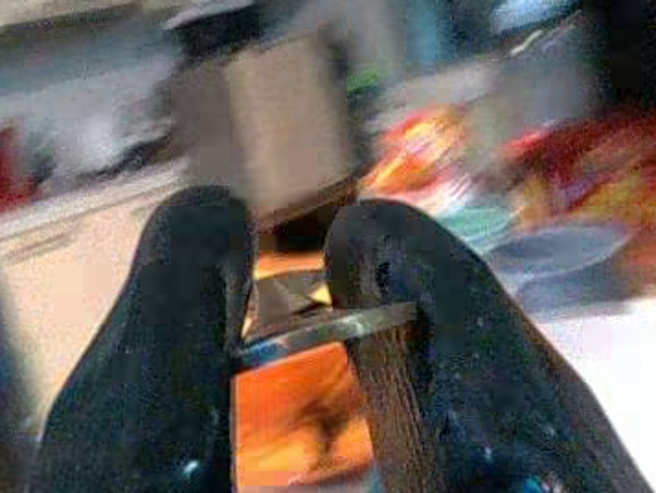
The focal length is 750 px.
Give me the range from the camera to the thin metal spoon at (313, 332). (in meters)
The thin metal spoon at (313, 332) sits about 0.073 m away.
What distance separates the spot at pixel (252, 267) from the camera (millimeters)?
About 87 mm from the camera.
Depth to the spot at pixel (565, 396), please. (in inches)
Around 2.7 in.
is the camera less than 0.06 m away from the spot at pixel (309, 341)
no
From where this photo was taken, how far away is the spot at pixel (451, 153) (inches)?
It's about 27.1 in away.
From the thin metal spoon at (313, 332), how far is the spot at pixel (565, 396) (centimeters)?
That's roughly 2.2 cm.
